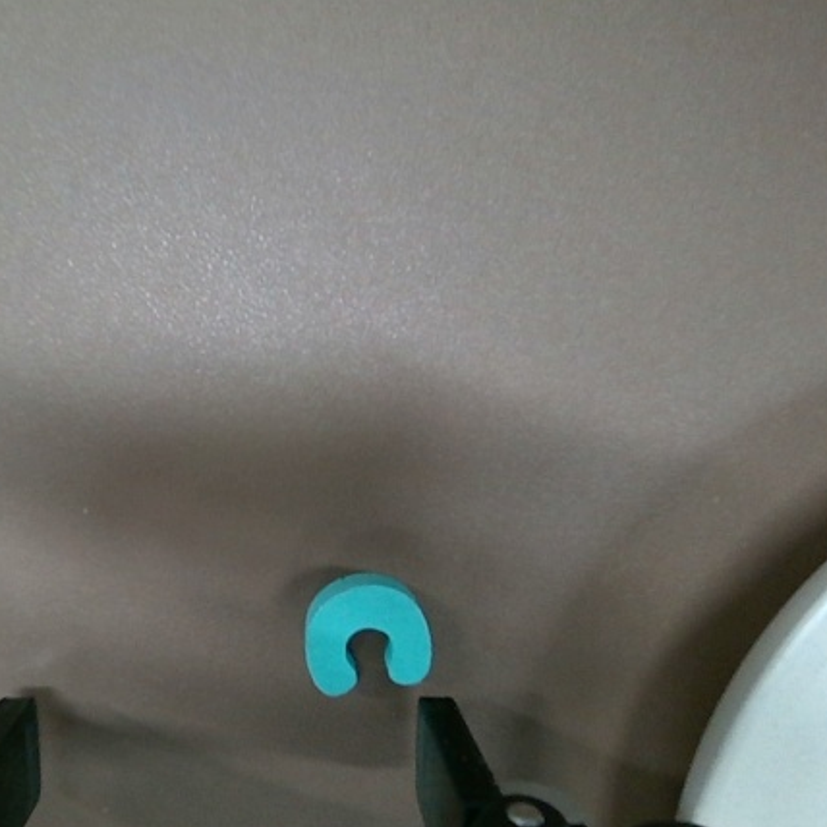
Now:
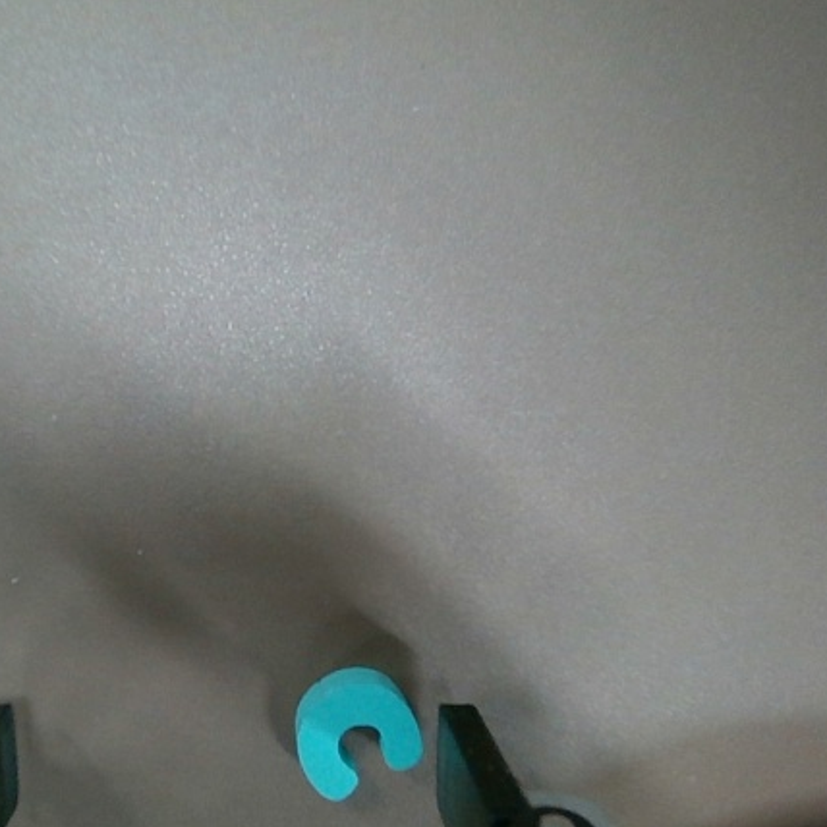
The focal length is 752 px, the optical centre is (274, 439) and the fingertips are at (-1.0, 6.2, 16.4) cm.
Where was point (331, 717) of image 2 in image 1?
[343, 613]
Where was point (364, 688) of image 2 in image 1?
[375, 593]
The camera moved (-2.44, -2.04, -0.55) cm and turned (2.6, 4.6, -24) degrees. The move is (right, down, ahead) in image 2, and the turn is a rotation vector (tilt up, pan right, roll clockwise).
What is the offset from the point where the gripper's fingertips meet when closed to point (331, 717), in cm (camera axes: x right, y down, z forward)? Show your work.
Match in image 1: (343, 613)
Lens distortion: small
With the camera's turn undone = (343, 613) rotated by (-2.6, -4.6, 24) degrees = (200, 649)
Disparity in x = 200 - 331 = -131 px
Pixels from centre = 200 - 274 = -74 px
Depth = (focal length · move right - pixels from centre · move ahead) / disparity = (752 · (-2.44) - (-74) · (-0.55)) / (-131) = (-1834.88 - 40.7) / (-131) = -1875.58 / (-131) = 14.3 cm
Right of the camera = (x - centre x) · depth / focal length = (331 - 274) · 14.3 / 752 = 1.1 cm
Down from the camera = (y - centre y) · depth / focal length = (717 - 439) · 14.3 / 752 = 5.3 cm
Offset = (right, down, depth) - fingertips = (1.1, 5.3, 14.3) - (-1.0, 6.2, 16.4) = (2.1, -0.9, -2.1) cm
Between the fingers? maybe
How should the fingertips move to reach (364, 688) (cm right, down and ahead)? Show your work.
Match in image 1: (375, 593)
Lens distortion: small
With the camera's turn undone = (375, 593) rotated by (-2.6, -4.6, 24) degrees = (238, 643)
Disparity in x = 238 - 364 = -126 px
Pixels from centre = 238 - 274 = -36 px
Depth = (focal length · move right - pixels from centre · move ahead) / disparity = (752 · (-2.44) - (-36) · (-0.55)) / (-126) = (-1834.88 - 19.8) / (-126) = -1854.68 / (-126) = 14.7 cm
Right of the camera = (x - centre x) · depth / focal length = (364 - 274) · 14.7 / 752 = 1.8 cm
Down from the camera = (y - centre y) · depth / focal length = (688 - 439) · 14.7 / 752 = 4.9 cm
Offset = (right, down, depth) - fingertips = (1.8, 4.9, 14.7) - (-1.0, 6.2, 16.4) = (2.8, -1.3, -1.7) cm
Between the fingers? maybe
